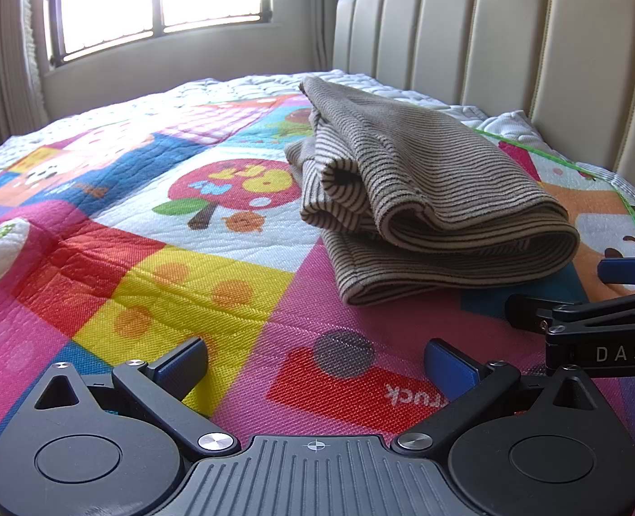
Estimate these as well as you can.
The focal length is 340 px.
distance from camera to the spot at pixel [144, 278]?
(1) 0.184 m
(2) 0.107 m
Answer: 1
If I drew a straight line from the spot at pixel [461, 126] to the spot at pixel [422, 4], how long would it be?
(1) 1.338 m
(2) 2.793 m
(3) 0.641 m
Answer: 3
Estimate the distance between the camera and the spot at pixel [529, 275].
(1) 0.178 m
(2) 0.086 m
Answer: 1
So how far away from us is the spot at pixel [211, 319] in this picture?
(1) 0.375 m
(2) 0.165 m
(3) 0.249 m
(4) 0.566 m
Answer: 2
